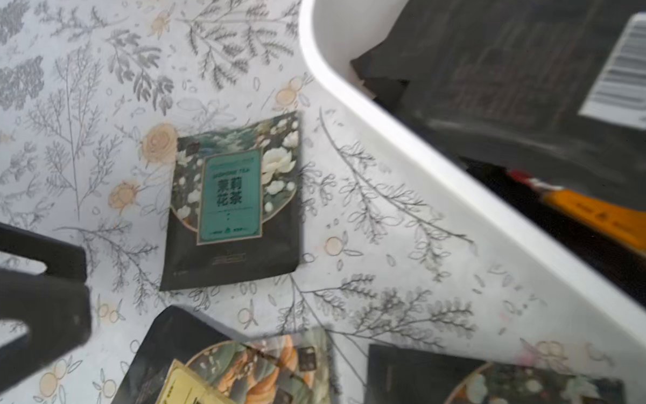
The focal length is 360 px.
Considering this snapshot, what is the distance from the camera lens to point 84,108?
266mm

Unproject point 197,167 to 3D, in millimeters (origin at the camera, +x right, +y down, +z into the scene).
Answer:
(-73, -18, 209)

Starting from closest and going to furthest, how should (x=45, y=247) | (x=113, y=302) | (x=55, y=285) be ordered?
1. (x=55, y=285)
2. (x=45, y=247)
3. (x=113, y=302)

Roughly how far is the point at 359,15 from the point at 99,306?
19.9 cm

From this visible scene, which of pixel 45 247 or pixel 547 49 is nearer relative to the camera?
pixel 547 49

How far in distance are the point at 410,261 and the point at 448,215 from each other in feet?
0.084

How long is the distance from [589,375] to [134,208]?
235 millimetres

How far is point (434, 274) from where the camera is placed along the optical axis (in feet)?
0.521

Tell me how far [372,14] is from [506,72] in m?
0.077

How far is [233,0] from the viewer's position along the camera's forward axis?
0.264 m

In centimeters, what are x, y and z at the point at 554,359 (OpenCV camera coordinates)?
(8.7, 5.5, 13.7)

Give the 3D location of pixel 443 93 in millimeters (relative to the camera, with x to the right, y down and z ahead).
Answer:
(43, -35, 134)

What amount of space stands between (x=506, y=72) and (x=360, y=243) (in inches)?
3.39

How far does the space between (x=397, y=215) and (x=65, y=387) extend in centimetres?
19.6

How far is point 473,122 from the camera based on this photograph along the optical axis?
0.123 meters

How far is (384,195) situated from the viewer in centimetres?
17.9

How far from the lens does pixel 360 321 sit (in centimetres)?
15.9

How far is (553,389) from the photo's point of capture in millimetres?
132

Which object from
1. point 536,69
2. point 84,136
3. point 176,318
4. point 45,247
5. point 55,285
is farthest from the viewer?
point 84,136

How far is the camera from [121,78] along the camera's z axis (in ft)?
0.875

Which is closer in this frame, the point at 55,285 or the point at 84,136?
the point at 55,285

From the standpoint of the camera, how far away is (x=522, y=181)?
0.137 meters

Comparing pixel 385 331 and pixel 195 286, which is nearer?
pixel 385 331
